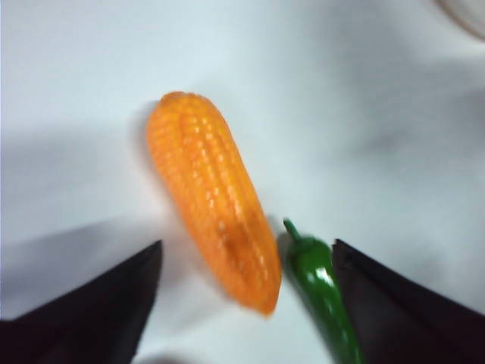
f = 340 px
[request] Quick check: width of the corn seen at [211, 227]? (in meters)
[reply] 0.046
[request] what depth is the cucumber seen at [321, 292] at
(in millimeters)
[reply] 208
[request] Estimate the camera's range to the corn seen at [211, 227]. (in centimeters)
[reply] 18.9
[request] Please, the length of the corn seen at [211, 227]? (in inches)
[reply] 5.6
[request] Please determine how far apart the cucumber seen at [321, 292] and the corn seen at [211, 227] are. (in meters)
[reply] 0.079
